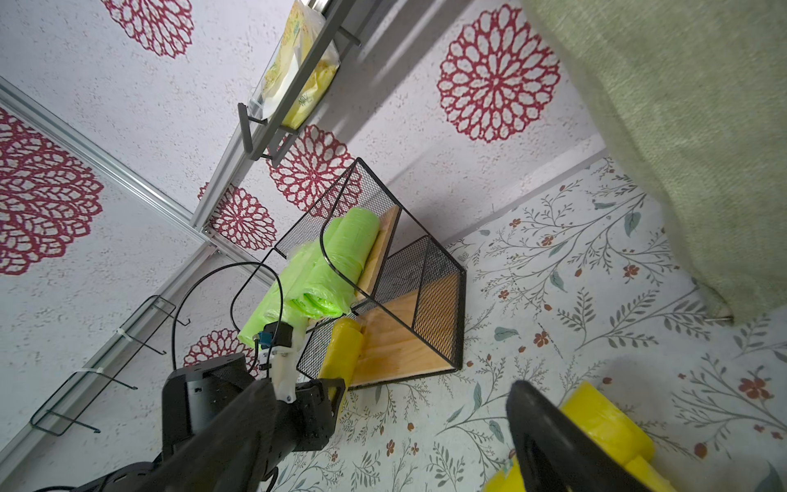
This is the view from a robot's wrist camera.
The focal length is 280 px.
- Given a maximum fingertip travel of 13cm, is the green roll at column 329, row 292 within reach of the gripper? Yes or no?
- No
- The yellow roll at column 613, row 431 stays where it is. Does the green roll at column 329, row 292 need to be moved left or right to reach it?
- Right
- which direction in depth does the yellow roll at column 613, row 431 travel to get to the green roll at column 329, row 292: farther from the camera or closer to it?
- Farther
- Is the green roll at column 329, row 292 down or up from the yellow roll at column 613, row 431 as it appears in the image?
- Up
